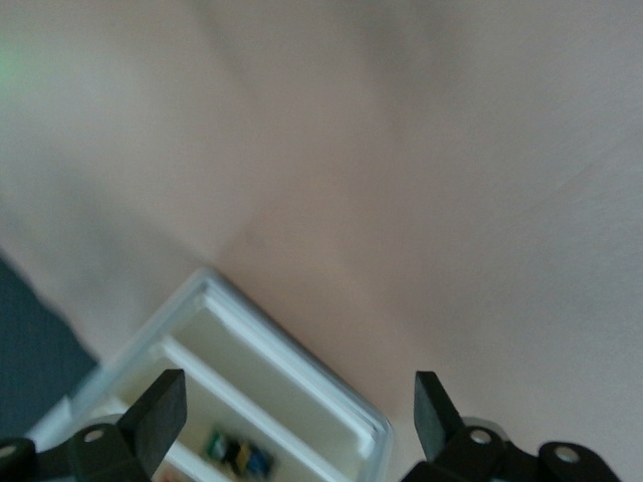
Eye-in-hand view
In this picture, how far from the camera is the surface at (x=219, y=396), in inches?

14.3 inches

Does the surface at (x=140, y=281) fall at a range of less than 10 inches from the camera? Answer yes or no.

no

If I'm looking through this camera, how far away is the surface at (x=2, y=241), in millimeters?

574 millimeters

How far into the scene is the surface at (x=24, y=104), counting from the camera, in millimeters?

381 millimeters

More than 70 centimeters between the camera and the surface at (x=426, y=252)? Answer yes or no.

no

